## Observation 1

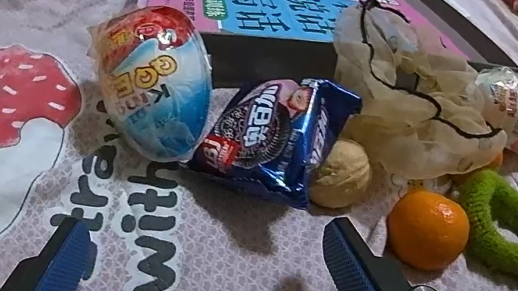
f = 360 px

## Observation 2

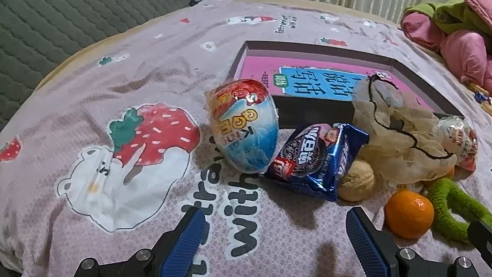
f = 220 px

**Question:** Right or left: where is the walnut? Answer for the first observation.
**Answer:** right

